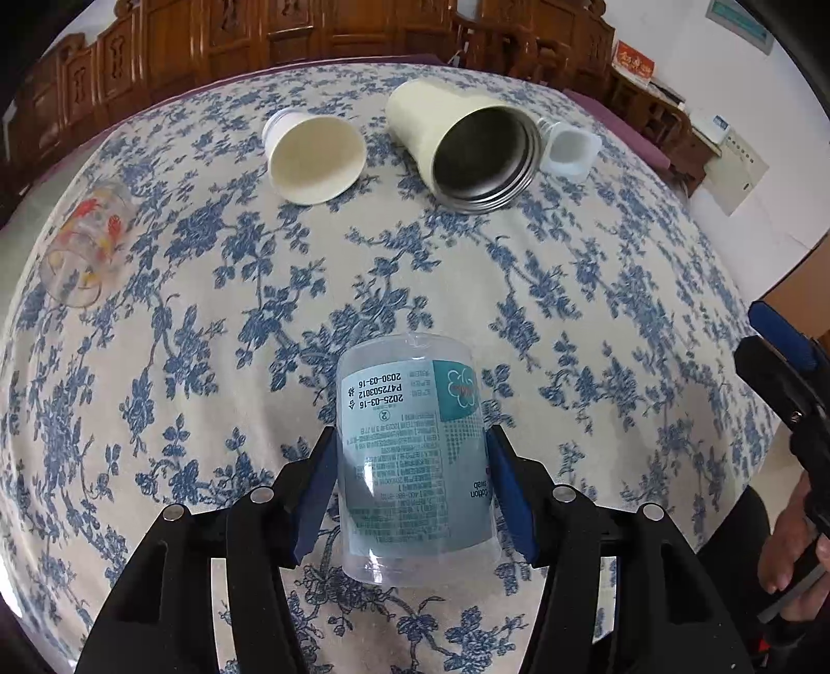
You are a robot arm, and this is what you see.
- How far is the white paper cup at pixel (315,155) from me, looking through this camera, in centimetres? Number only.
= 18.2
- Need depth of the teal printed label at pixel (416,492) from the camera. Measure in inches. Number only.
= 3.3
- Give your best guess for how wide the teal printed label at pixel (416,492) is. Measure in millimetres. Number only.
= 47
